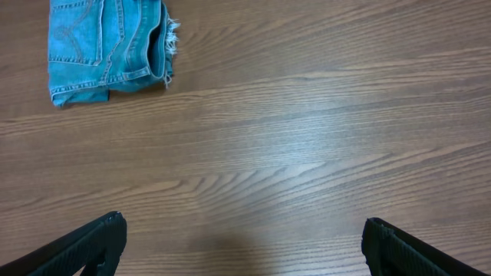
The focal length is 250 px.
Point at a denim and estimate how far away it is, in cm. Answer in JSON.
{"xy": [113, 38], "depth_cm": 44.1}
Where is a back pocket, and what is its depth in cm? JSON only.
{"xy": [75, 27], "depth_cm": 45.3}
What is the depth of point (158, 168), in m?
0.446
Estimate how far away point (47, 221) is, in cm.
44.9
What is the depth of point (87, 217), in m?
0.443
